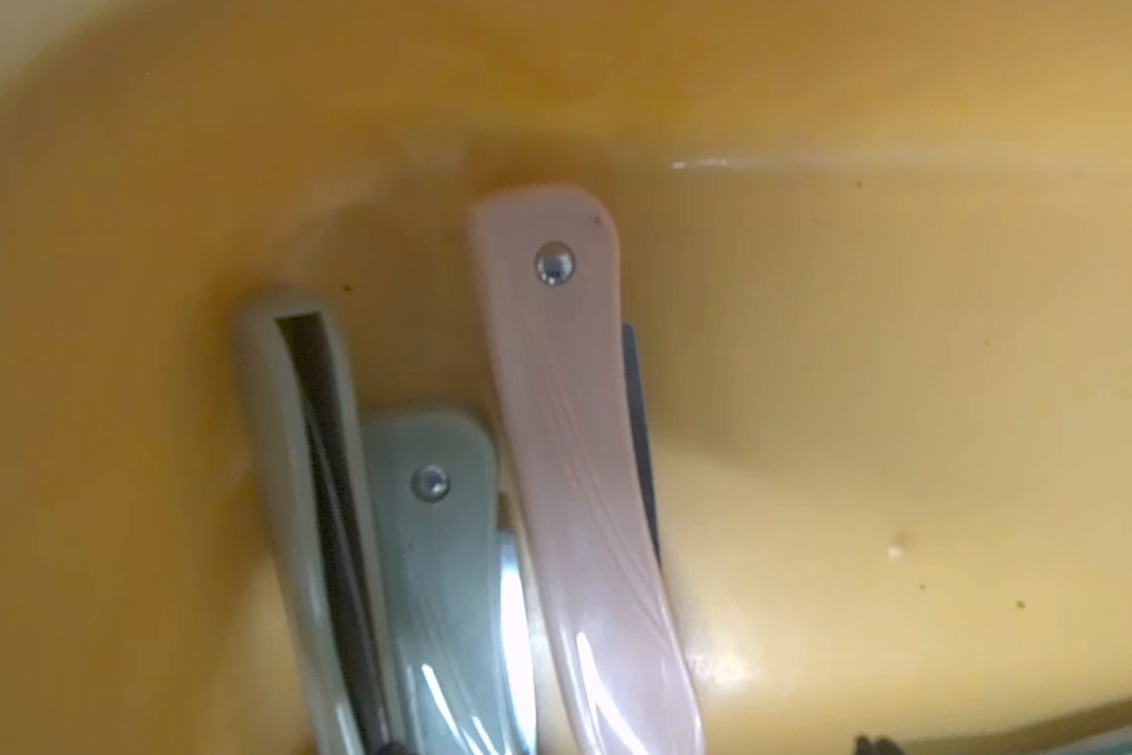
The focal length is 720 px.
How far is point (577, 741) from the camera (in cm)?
12.2
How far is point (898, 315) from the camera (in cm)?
12.2
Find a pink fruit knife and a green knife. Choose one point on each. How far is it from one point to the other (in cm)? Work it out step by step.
Pink fruit knife: pixel (577, 514), depth ≈ 11.3 cm
Green knife: pixel (459, 659), depth ≈ 11.7 cm
Gap in the image plane ≈ 3.0 cm
Depth gap = 11.7 − 11.3 = 0.4 cm
Total distance = √(gap in the image plane² + depth gap²) = √(3.0² + 0.4²) = 3.0 cm
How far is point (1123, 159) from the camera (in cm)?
12.1
